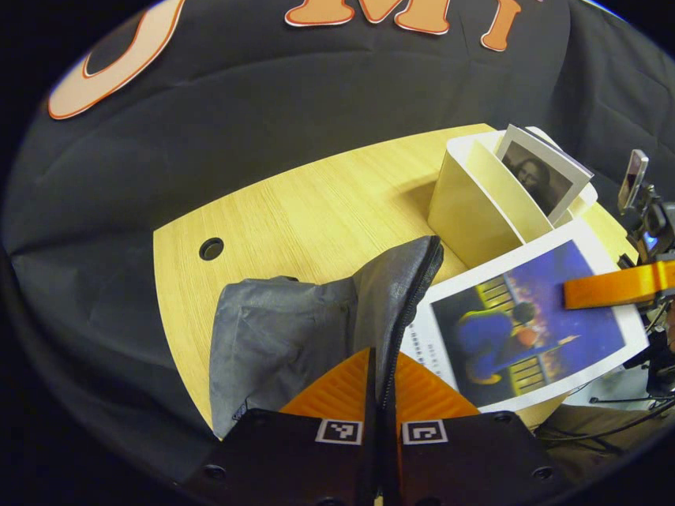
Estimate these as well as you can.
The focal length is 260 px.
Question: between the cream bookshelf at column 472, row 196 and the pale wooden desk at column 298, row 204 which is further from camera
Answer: pale wooden desk

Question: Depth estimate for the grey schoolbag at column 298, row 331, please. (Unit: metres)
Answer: 0.329

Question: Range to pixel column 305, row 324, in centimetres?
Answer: 33.4

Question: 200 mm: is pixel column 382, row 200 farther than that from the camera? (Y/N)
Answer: Y

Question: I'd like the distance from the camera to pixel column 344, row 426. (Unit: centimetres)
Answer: 6.5

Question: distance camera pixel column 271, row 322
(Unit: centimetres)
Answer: 33.6

